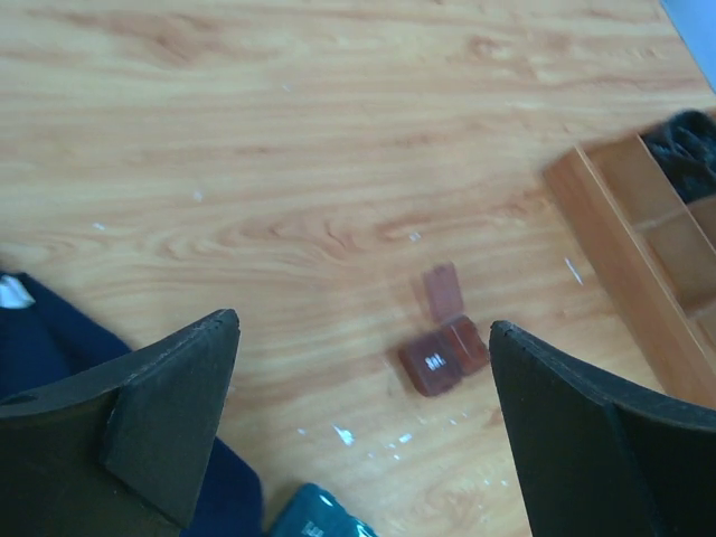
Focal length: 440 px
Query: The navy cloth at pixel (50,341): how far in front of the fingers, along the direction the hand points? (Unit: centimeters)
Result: 2.3 centimetres.
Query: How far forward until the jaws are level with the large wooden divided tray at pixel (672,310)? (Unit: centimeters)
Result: 12.4 centimetres.
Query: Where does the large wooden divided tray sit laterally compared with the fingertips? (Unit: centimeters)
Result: 24.6 centimetres to the right.
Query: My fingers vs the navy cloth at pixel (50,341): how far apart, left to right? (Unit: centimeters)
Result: 15.2 centimetres to the left.
